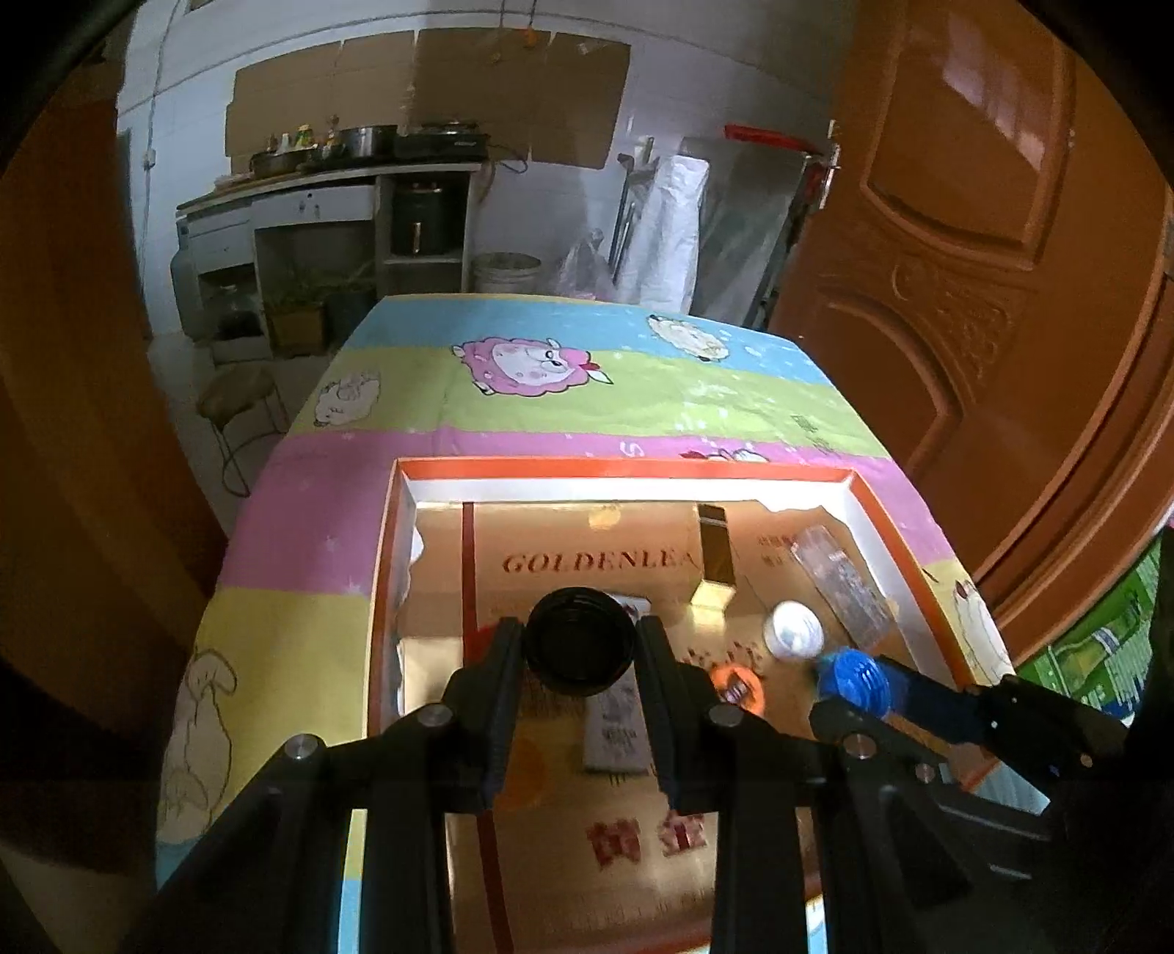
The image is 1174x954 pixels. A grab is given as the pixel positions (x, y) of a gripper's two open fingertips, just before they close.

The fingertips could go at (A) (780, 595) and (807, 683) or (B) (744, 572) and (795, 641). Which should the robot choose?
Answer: A

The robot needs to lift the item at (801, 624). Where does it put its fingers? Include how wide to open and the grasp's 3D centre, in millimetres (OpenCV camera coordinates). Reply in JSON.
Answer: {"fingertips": [[755, 602], [824, 675]], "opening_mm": 54, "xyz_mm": [106, 64, 205]}

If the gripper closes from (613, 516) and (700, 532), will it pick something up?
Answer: No

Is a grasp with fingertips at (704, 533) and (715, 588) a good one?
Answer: No

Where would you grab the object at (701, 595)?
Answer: [[671, 552], [739, 565]]

